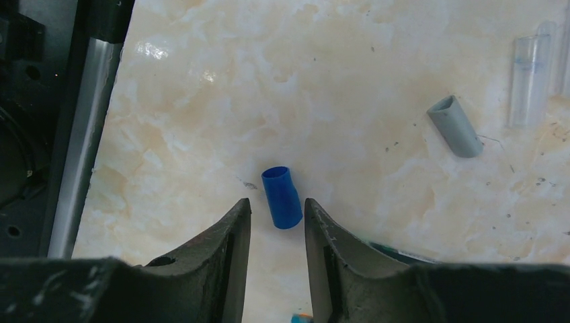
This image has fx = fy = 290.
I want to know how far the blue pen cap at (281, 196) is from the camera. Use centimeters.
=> ~15.2 centimeters
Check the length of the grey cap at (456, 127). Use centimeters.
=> ~3.2 centimeters
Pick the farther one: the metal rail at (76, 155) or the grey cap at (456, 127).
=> the metal rail
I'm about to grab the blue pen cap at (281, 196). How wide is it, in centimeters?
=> ~1.7 centimeters
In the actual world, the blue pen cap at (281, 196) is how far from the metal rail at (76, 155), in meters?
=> ~0.116 meters
